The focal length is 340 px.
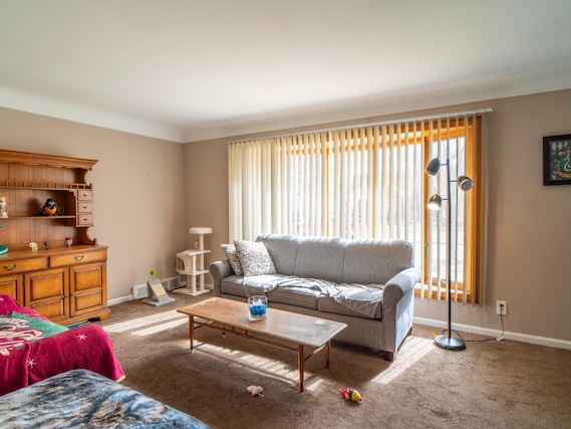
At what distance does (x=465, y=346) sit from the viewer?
3088mm

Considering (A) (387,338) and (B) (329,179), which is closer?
(A) (387,338)

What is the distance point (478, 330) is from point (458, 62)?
2.57m

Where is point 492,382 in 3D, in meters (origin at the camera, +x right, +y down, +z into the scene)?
(1.52, 1.23, 2.47)

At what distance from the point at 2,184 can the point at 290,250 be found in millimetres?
3061

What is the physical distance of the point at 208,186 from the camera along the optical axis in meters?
5.38

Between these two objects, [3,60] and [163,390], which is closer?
[163,390]

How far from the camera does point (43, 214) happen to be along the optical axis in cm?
379

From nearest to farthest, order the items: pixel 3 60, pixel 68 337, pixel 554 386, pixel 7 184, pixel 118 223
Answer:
pixel 68 337 → pixel 554 386 → pixel 3 60 → pixel 7 184 → pixel 118 223

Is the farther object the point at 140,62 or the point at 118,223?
the point at 118,223

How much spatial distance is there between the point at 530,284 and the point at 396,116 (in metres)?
2.16

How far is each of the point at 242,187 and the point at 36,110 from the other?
2.56 m

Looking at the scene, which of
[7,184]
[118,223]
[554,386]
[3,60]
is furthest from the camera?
[118,223]

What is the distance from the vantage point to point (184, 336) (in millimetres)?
3398

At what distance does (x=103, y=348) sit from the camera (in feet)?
6.61

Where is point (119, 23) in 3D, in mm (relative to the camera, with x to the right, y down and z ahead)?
(-1095, -1261, 2254)

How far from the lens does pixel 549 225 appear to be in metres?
3.10

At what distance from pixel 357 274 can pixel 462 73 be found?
2.18 meters

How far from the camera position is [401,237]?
3.74 m

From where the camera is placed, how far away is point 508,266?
3.29m

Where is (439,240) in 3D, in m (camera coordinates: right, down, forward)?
(1.60, 0.27, 3.52)

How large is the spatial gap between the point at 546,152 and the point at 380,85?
1641 millimetres

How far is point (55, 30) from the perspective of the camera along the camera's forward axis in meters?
2.35
